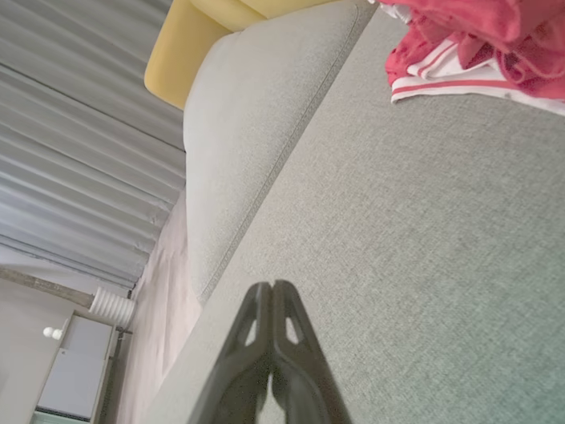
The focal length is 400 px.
How far is the spot at pixel column 33, row 124 to the spot at pixel column 46, row 269 in meters?
roughly 1.33m
How far does the camera sit from the spot at pixel column 33, row 124 in meters?
roughly 3.38m
Need to know if the spot at pixel column 410, row 164 is further from the camera than the spot at pixel column 138, row 135. Yes or no?
no
Determine whether the spot at pixel column 154, row 139 is positioned at a distance of less than 2m from the camera. Yes or no?
no
Depth estimate for the spot at pixel column 543, row 207, please. Answer in meters.
roughly 0.15m
What's the z-distance of the spot at pixel column 365, row 13 from the camera in meters?
roughly 0.57m
